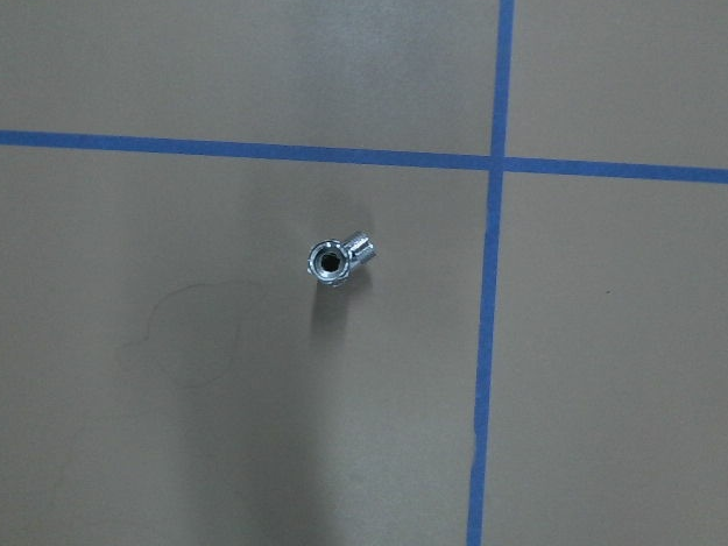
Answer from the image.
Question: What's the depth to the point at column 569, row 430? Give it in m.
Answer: 0.369 meters

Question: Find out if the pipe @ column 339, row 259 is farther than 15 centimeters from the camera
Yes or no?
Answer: yes

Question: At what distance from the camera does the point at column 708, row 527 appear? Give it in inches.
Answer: 14.6 inches

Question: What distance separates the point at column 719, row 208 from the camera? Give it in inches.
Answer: 14.9 inches

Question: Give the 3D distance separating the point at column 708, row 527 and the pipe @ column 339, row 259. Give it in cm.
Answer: 31.8 centimeters

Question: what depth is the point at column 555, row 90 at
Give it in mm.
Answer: 377 millimeters

